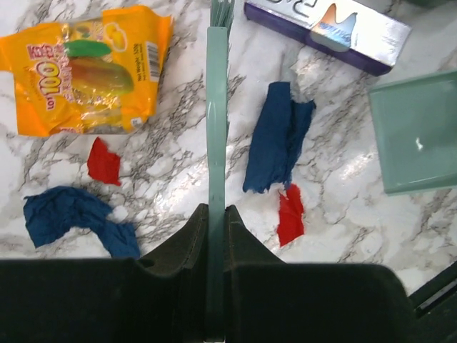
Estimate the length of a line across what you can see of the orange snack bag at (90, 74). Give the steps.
Real size ≈ 18.0 cm
Opposite edges: (15, 86), (163, 64)
Apparent size = √((163 − 15)² + (86 − 64)²) = 150 px
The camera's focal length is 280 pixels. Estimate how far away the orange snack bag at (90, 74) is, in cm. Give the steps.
Distance from the camera = focal length × real size / apparent size = 280 × 18.0 / 150 = 33.6 cm
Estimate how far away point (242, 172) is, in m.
0.38
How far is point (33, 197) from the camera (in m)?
0.37
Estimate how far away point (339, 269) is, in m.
0.03
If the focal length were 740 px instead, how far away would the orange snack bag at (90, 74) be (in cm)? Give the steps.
Distance from the camera = focal length × real size / apparent size = 740 × 18.0 / 150 = 88.8 cm
